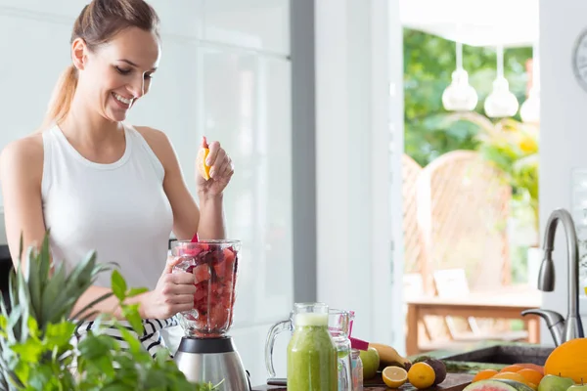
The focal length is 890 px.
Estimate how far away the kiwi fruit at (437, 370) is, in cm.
160.5
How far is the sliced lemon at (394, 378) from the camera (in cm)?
160.0
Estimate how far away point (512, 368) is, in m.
1.64
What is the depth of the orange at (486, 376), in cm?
156.3
